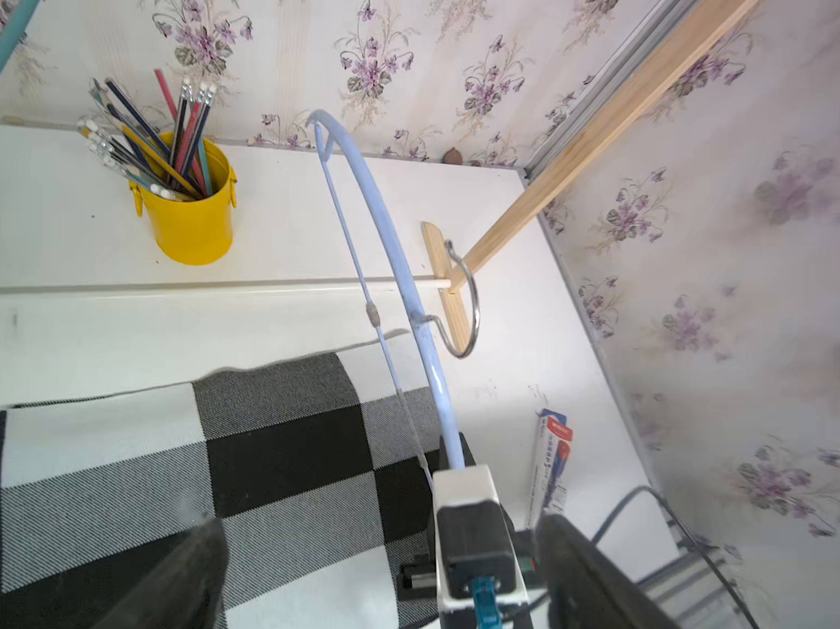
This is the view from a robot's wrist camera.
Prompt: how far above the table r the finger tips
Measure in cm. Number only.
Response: 36.3

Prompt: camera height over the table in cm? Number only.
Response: 46.4

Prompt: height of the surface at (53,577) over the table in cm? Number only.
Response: 2.7

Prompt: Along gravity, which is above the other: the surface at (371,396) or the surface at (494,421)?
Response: surface at (371,396)

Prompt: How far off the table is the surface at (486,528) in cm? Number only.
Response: 30.2

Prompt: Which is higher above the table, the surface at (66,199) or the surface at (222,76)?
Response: surface at (222,76)

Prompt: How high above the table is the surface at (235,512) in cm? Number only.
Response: 2.2

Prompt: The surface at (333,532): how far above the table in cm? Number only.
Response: 2.0

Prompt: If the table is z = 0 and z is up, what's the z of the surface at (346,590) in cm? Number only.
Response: 2.0

